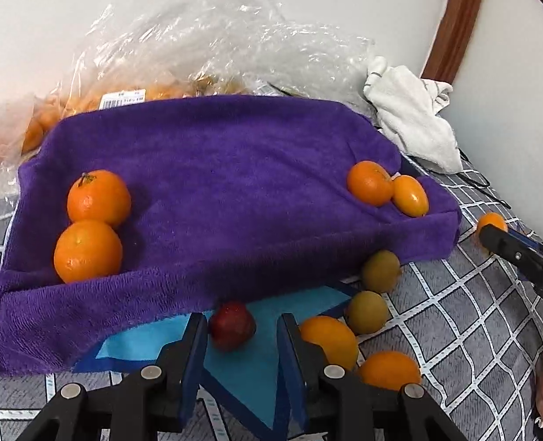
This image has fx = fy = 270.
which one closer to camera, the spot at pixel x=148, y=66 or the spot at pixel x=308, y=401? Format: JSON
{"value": "spot at pixel x=308, y=401"}
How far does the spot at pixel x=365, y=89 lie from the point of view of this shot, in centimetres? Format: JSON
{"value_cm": 42.7}
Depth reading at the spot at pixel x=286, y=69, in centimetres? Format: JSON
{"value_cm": 35.5}
